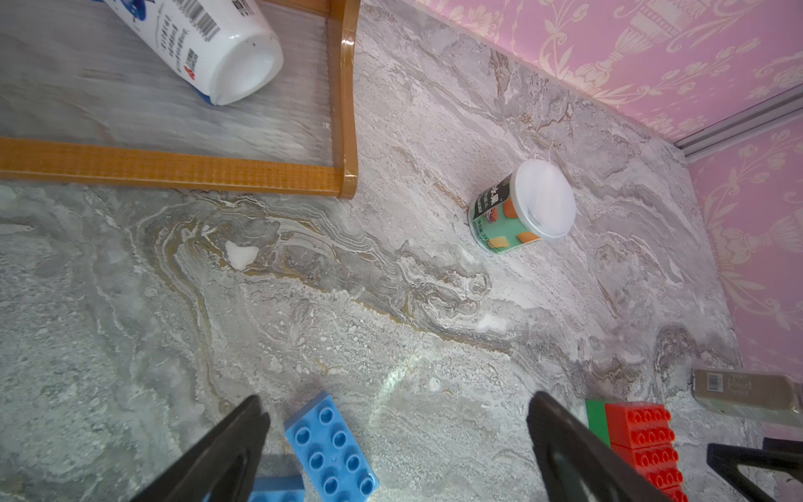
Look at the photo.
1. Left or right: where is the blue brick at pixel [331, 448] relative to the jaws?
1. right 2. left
2
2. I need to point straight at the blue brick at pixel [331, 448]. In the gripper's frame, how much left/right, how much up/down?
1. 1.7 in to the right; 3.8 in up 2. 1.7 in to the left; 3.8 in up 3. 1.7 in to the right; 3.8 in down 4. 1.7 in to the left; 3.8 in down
4
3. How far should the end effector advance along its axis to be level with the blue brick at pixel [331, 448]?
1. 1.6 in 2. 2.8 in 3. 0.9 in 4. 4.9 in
1
